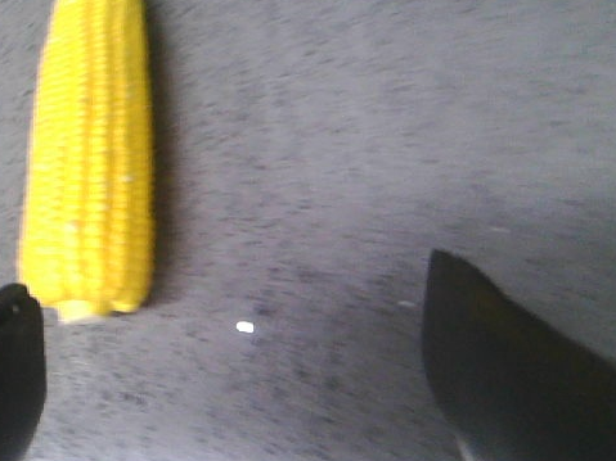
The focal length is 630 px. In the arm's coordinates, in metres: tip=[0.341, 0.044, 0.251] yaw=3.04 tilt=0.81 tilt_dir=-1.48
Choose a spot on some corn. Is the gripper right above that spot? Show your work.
Corn: at (88, 231)
Where the gripper would land: (316, 386)
Error right in the picture ≈ -0.075 m
Error up in the picture ≈ 0.052 m
Picture right, in the arm's axes = (cos(yaw), sin(yaw)) = (cos(3.04), sin(3.04)) = (-0.995, 0.101)
Picture up, in the arm's axes = (-sin(yaw), cos(yaw)) = (-0.101, -0.995)
Move = error right × picture right + error up × picture up = -0.075 × (-0.995, 0.101) + 0.052 × (-0.101, -0.995) = (0.069, -0.059) m
Target = tip + move = (0.341, 0.044) + (0.069, -0.059) = (0.410, -0.015) m
Distance to move = √(0.069² + (-0.059)²) = 0.091 m
Lined up (within 0.02 m)? 0.091 ≥ 0.02, so no
